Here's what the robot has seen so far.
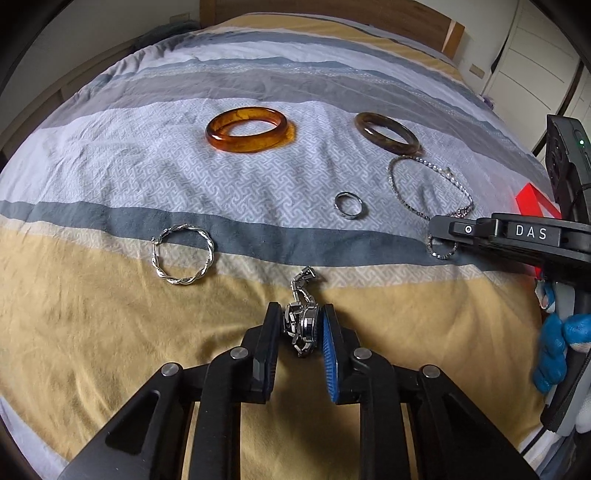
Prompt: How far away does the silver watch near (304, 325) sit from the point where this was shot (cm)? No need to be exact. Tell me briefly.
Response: 10 cm.

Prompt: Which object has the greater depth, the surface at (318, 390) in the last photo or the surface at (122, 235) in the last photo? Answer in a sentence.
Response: The farther one is the surface at (122, 235) in the last photo.

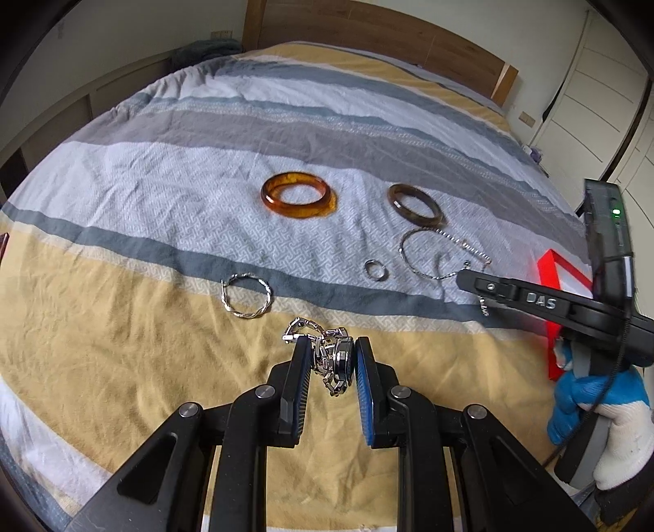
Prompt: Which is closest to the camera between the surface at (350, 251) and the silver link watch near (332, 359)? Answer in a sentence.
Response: The silver link watch near (332, 359) is closer.

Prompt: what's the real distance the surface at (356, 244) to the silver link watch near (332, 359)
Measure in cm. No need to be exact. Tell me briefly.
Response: Best guess: 15 cm.

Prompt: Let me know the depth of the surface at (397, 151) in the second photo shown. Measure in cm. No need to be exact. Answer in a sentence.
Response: That's 38 cm.

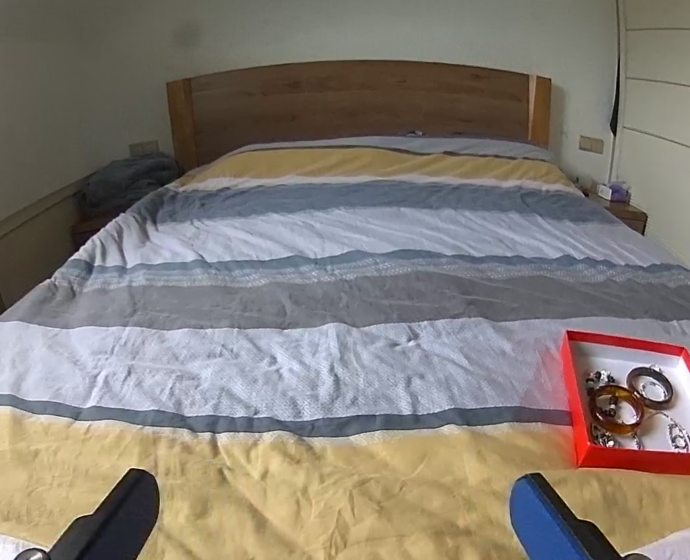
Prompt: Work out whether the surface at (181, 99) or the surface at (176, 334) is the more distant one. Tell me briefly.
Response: Looks like the surface at (181, 99).

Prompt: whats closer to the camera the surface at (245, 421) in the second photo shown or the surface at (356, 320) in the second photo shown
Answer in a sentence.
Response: Pretty sure it's the surface at (245, 421) in the second photo shown.

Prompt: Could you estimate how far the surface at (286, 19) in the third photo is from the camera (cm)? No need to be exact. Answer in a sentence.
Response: That's 167 cm.

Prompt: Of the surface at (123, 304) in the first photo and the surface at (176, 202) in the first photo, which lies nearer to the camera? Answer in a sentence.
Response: The surface at (123, 304) in the first photo is in front.

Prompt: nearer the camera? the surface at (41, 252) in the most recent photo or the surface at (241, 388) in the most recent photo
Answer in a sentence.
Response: I'd say the surface at (241, 388) in the most recent photo.

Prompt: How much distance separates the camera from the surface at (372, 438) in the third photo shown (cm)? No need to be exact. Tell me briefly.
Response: Close to 38 cm.

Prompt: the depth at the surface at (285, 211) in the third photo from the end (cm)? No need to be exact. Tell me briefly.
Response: Roughly 14 cm.

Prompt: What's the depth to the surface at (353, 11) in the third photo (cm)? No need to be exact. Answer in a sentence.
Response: It's roughly 167 cm from the lens.

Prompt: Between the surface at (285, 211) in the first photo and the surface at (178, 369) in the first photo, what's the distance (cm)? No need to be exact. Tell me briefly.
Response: Just about 11 cm.

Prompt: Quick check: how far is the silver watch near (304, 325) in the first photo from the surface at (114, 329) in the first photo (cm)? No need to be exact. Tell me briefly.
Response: Estimated: 11 cm.

